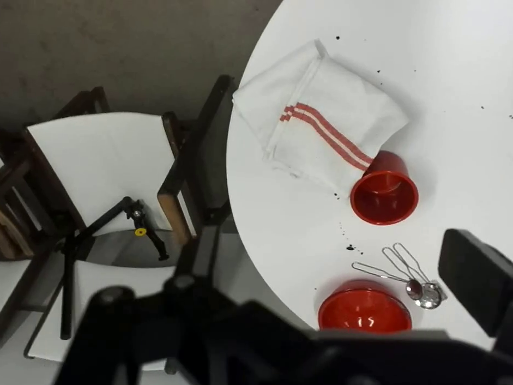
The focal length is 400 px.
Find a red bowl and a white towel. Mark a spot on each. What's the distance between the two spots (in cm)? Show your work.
Red bowl: at (365, 308), depth ≈ 78.4 cm
White towel: at (324, 114), depth ≈ 56.5 cm
Difference across the image ≈ 35.5 cm
Depth difference = 78.4 − 56.5 = 21.9 cm
Distance = √(difference across the image² + depth difference²) = √(35.5² + 21.9²) = 41.7 cm
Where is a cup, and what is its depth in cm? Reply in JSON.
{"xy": [385, 202], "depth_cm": 63.3}
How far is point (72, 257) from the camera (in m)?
1.398
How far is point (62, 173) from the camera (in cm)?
124.9
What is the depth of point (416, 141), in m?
0.599
